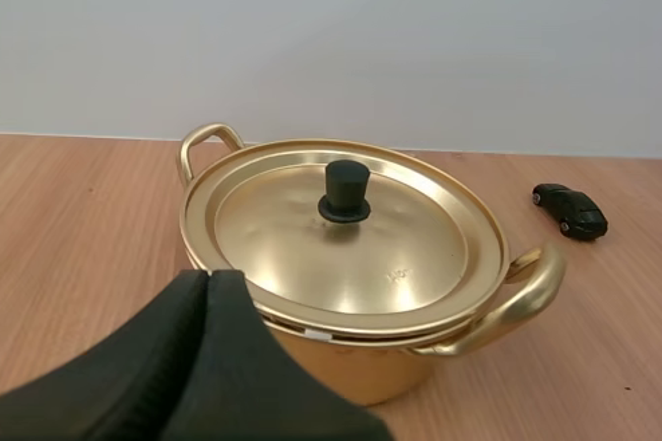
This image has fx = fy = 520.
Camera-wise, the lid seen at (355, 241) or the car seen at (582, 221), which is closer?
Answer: The lid is closer to the camera.
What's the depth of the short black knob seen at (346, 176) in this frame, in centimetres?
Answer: Depth: 26.4 cm.
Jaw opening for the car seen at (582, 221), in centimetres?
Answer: About 3.1 cm across.
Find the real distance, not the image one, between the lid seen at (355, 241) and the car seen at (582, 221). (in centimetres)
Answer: 22.8 cm
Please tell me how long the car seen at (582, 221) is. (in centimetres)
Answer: I'd put the car seen at (582, 221) at 5.9 cm.
